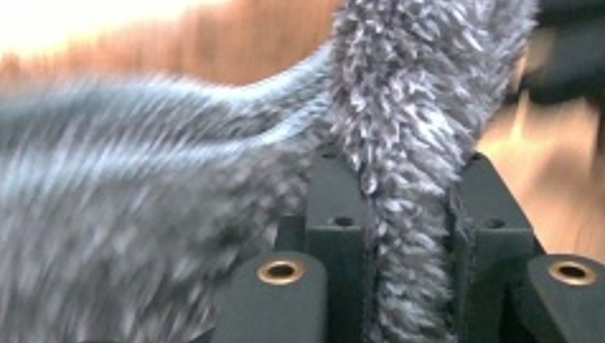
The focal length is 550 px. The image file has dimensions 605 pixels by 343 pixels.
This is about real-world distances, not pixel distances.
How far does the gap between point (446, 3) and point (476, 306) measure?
5.6cm

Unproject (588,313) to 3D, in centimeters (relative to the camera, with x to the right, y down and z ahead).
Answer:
(3.4, 1.7, 6.2)

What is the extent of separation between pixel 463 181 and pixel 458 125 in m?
0.011

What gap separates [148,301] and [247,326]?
6.2 centimetres

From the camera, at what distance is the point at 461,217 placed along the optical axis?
3.35 inches

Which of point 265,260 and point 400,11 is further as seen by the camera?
point 400,11

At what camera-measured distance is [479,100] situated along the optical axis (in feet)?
0.330

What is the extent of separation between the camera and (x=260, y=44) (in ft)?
1.016

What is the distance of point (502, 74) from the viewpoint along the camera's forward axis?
104 mm

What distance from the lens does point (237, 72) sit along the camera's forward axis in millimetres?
295

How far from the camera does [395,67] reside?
0.101 metres

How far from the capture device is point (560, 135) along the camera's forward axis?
0.285 meters

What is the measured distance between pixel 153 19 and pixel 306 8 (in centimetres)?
8.6

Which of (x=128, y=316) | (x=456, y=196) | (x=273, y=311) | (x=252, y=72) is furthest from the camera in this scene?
(x=252, y=72)

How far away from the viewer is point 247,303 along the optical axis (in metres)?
0.069

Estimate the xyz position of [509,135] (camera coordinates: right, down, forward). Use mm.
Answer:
(109, -19, 282)

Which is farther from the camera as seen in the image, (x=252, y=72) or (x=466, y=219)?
(x=252, y=72)

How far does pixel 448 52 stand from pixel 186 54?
0.219 m

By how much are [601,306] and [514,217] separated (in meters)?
0.021

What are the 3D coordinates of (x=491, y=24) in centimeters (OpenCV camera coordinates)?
(3.6, -2.8, 10.3)

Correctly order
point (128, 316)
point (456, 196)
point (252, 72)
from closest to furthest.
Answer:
point (456, 196) → point (128, 316) → point (252, 72)

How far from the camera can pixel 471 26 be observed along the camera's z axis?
0.102 meters

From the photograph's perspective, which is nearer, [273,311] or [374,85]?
[273,311]
